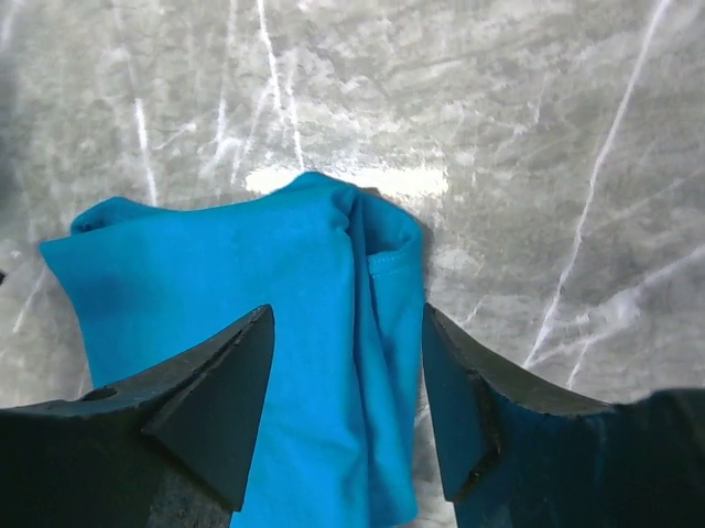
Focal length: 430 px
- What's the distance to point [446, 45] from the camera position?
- approx. 19.8 centimeters
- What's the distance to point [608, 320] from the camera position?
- approx. 19.3 centimeters
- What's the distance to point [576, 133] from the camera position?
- approx. 18.5 centimeters
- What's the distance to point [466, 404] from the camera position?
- approx. 8.3 centimeters
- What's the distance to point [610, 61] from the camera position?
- approx. 17.7 centimeters
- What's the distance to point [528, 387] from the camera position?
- approx. 7.8 centimeters
